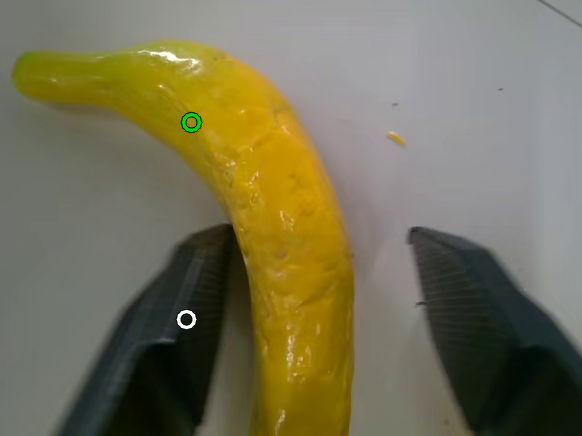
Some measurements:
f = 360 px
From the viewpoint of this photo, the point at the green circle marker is 3.2 inches away.
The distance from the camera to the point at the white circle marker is 2.5 inches.
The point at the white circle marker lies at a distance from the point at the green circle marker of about 1.7 inches.
